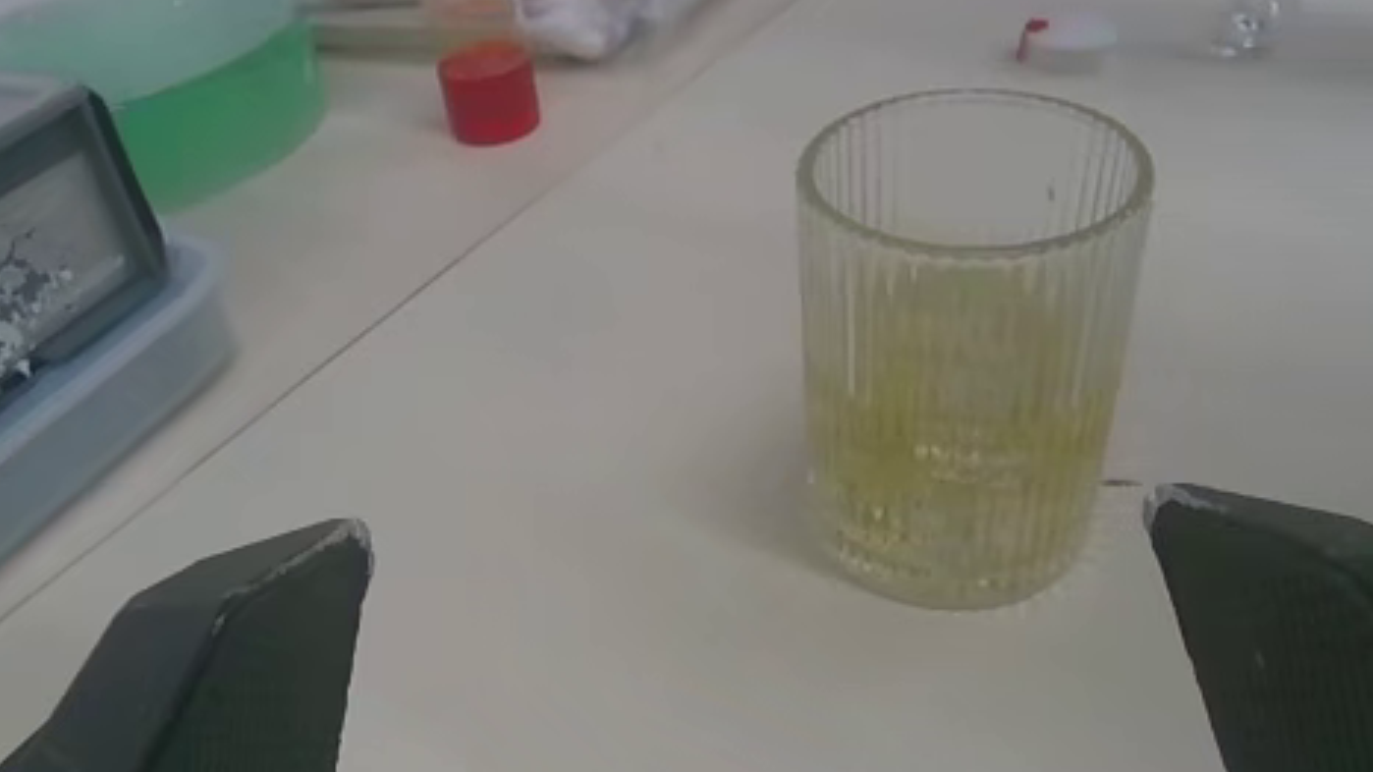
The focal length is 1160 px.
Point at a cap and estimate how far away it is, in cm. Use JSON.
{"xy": [487, 81], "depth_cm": 44.6}
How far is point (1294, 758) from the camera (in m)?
0.08
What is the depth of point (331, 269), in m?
0.41
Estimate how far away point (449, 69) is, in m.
0.45
